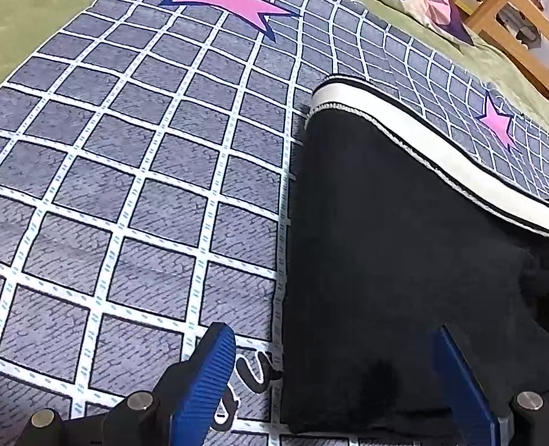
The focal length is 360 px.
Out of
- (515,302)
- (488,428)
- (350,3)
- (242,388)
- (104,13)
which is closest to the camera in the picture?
(488,428)

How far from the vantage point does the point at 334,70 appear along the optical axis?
350 mm

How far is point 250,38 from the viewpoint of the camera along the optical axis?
1.040 feet

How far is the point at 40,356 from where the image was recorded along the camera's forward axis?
0.12m

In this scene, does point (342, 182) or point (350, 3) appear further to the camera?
point (350, 3)

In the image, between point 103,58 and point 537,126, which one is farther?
point 537,126

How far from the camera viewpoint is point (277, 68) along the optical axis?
31.0 centimetres

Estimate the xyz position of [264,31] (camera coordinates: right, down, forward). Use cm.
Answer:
(-1.7, -19.7, 33.8)

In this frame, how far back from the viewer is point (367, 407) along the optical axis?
5.45 inches

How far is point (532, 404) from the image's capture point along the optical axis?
0.06 m

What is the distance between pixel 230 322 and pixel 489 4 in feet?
4.16

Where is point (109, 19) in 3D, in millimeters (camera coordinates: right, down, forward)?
(-151, -175, 256)

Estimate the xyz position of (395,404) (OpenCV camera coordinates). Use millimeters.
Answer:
(52, 81, 140)

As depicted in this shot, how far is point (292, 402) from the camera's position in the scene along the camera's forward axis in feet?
0.47

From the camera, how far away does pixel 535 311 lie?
0.672 ft

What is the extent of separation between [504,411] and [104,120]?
234 mm

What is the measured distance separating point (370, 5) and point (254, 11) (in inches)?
14.69

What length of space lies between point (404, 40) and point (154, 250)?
0.49 meters

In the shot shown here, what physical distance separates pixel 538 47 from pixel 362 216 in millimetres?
2438

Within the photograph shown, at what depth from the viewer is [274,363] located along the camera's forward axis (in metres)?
0.16

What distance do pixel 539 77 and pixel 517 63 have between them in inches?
5.45

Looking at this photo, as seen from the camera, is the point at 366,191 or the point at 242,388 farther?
the point at 366,191

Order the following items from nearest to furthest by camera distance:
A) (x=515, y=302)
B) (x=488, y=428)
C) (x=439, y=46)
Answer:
(x=488, y=428) < (x=515, y=302) < (x=439, y=46)
